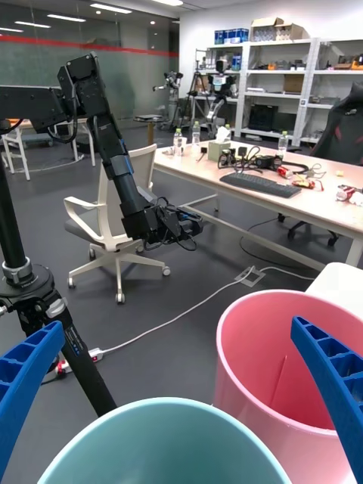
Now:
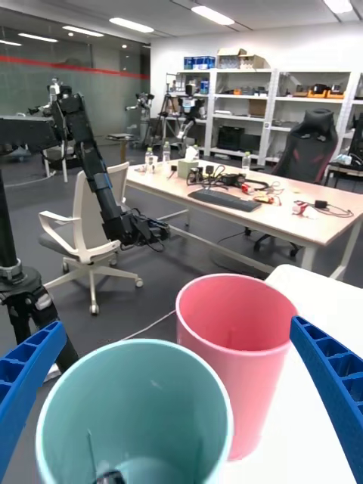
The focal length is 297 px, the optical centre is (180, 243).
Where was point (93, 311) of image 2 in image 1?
[119, 299]
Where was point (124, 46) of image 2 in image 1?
[152, 22]
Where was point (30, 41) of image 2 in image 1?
[59, 22]
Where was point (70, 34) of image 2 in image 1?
[98, 12]
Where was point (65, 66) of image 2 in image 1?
[93, 47]
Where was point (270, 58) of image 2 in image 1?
[310, 27]
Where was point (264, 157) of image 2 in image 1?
[299, 137]
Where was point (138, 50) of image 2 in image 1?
[167, 26]
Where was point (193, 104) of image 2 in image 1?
[224, 82]
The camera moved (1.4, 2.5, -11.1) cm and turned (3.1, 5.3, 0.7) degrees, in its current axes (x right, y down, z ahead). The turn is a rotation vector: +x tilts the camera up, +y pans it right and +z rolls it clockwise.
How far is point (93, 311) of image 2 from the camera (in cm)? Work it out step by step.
In image 1: (119, 299)
Lens distortion: small
With the camera's turn undone = (119, 299) rotated by (-3.1, -5.3, -0.7) degrees = (90, 318)
Disparity in y = 318 − 311 = 7 px, too small to triangulate
Depth ≈ 192.9 cm
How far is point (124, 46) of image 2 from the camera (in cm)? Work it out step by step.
In image 1: (152, 22)
Lens distortion: small
With the camera's turn undone = (152, 22) rotated by (-3.1, -5.3, -0.7) degrees = (123, 44)
Disparity in y = 44 − 46 = -2 px, too small to triangulate
Depth ≈ 721.5 cm
